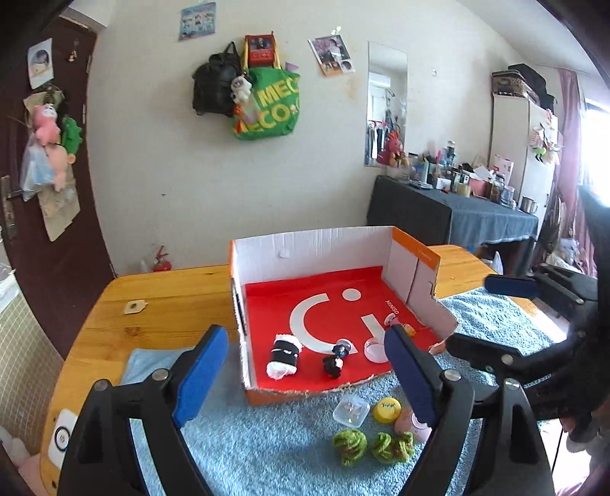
Teleop here, how wide is the black-and-white roll at (285, 357) so I can set the jaws?
Answer:
Just about 3.4cm.
Looking at this photo, what's the depth of the black-and-white roll at (285, 357)?
Answer:
25.8cm.
